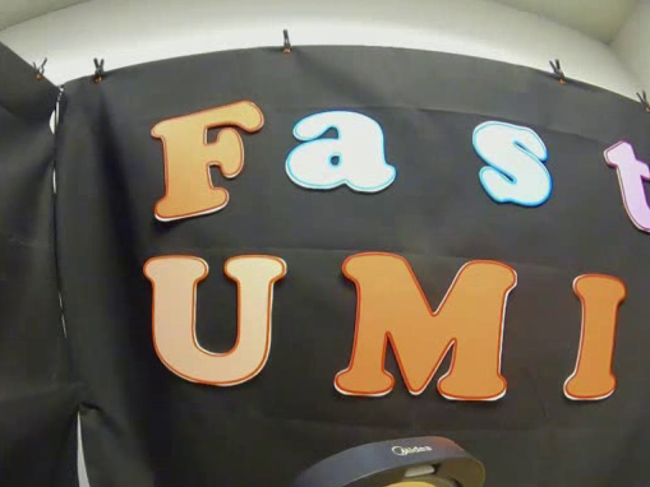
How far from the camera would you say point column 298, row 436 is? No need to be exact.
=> Around 79 cm.
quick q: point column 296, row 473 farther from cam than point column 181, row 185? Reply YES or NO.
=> NO.
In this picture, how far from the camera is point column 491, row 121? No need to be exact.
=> Around 94 cm.
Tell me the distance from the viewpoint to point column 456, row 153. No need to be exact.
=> Around 92 cm.
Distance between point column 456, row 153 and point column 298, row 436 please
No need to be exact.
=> Around 81 cm.
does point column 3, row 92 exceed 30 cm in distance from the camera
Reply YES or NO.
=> YES.
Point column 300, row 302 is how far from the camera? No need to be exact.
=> Around 85 cm.
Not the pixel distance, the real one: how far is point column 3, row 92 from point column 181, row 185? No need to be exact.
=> Around 56 cm.
